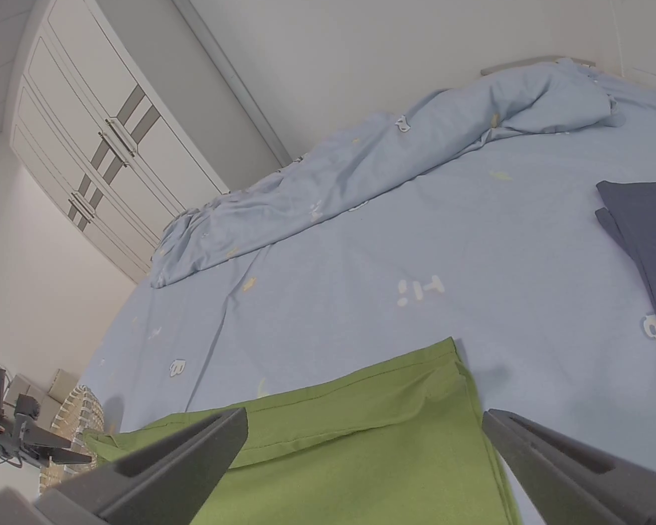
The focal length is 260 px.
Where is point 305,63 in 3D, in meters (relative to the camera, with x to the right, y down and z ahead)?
(-0.138, -1.010, 1.154)

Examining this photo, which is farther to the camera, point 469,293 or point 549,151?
point 549,151

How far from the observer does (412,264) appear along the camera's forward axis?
0.915ft

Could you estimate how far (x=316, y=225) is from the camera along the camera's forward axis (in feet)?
1.587

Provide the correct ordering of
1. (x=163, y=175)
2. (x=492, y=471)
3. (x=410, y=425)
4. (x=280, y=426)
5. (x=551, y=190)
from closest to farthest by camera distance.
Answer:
(x=492, y=471) < (x=410, y=425) < (x=280, y=426) < (x=551, y=190) < (x=163, y=175)

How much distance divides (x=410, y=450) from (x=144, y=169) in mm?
1554

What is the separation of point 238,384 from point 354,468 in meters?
0.188

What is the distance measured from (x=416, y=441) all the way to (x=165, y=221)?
5.439 ft

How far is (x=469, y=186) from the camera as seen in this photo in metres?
0.331

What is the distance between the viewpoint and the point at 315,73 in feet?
3.874

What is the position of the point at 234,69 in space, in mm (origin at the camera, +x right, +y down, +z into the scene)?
(-532, -1053, 1219)

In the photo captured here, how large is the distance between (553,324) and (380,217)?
282 millimetres

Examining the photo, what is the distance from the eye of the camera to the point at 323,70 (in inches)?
45.72

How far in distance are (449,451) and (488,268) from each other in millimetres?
169

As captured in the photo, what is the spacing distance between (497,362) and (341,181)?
397 mm

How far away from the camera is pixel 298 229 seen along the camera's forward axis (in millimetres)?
501

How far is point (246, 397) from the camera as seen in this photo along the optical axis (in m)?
0.262

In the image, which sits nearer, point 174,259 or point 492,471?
point 492,471

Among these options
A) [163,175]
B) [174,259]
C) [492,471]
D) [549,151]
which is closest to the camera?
[492,471]

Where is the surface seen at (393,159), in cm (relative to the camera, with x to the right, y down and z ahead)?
(11.3, -18.5, 43.7)

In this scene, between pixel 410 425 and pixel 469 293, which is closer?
pixel 410 425

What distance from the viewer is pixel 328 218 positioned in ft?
1.552

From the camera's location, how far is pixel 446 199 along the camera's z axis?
0.337 meters
